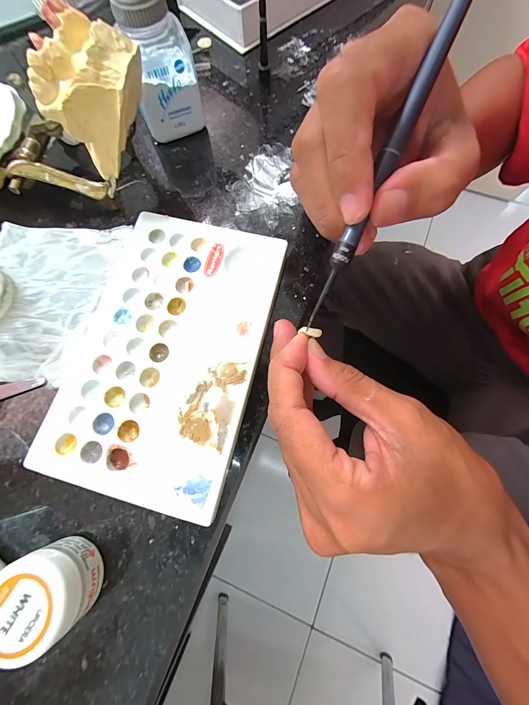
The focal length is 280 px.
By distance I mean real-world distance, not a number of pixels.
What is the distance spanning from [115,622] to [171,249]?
0.19m

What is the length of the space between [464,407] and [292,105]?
0.40 m

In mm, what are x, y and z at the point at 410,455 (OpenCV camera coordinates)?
(60, 43, 114)

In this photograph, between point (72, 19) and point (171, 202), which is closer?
point (72, 19)

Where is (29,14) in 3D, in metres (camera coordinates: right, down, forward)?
(-0.204, -0.294, 0.241)

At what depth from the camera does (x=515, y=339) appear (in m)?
0.30

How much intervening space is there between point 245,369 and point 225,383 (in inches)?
0.50

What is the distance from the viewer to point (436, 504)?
10.4cm

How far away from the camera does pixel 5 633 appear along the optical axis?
9.8cm

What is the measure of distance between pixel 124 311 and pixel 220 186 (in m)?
0.11

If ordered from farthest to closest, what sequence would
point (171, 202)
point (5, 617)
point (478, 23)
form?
point (478, 23) → point (171, 202) → point (5, 617)

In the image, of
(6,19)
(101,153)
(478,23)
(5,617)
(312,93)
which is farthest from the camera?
(478,23)

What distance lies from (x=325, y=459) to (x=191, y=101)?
0.23 metres

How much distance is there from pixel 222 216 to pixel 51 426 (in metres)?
0.16

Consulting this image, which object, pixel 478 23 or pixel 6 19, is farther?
pixel 478 23

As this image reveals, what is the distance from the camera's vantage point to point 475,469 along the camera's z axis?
0.386 feet

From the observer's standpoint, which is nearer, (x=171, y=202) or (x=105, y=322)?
(x=105, y=322)

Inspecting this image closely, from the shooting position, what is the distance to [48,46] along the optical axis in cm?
11.3

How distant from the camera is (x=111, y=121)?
0.13 meters

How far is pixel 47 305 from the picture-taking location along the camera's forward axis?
166 millimetres

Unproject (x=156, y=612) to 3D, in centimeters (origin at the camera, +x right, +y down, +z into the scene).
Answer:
(-4.8, 11.5, 12.3)

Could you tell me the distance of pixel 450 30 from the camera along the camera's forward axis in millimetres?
98

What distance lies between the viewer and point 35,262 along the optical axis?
176 mm
